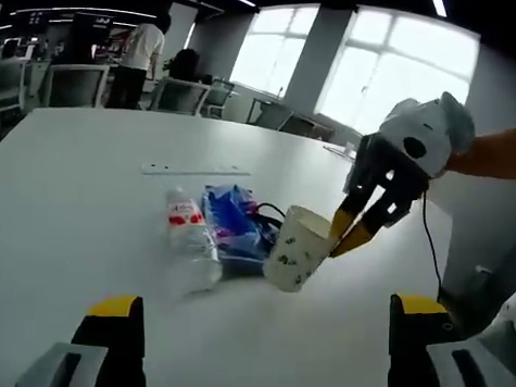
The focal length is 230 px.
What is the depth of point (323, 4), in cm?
252.1
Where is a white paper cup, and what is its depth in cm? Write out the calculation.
Pixel: (302, 246)
Opposite edges: (277, 242), (321, 261)
Size in pixels = √((321 − 277)² + (261 − 242)²) = 48 px
Actual size ≈ 5.0 cm
Distance from the camera = focal length × actual size ÷ size in pixels = 230 × 5.0 ÷ 48 = 24.0 cm
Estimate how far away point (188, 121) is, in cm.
93.3
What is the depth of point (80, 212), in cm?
27.2
